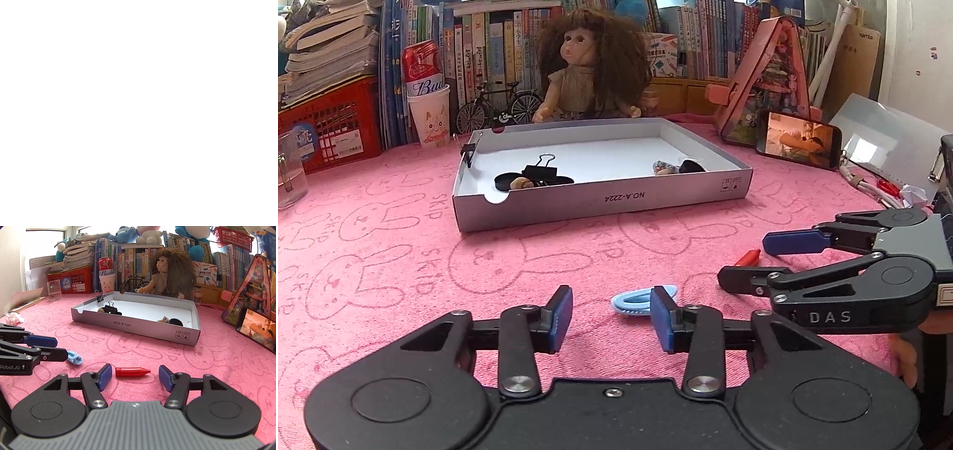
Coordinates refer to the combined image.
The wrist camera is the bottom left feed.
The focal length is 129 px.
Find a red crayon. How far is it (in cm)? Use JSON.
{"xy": [132, 371], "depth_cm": 16.3}
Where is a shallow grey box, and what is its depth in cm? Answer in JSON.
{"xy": [138, 328], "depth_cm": 25.2}
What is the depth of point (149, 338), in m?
0.252
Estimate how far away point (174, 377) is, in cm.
9.3
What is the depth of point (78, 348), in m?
0.213
